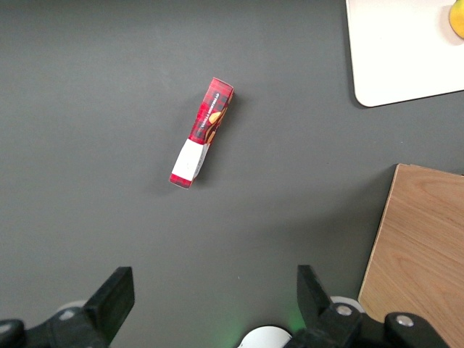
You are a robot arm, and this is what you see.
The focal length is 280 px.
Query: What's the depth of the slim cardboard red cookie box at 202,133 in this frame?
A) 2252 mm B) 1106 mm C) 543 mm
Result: C) 543 mm
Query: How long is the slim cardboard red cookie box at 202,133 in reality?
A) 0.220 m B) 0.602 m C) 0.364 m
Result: A) 0.220 m
